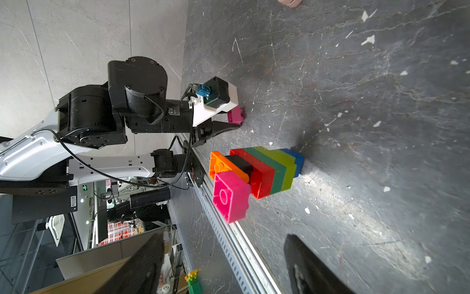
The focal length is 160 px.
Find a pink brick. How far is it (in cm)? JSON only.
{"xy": [232, 191], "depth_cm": 15.1}
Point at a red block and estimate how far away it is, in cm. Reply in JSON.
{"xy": [262, 178], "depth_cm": 18.9}
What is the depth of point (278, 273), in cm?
30.3
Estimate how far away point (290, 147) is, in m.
0.262
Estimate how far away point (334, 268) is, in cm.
21.8
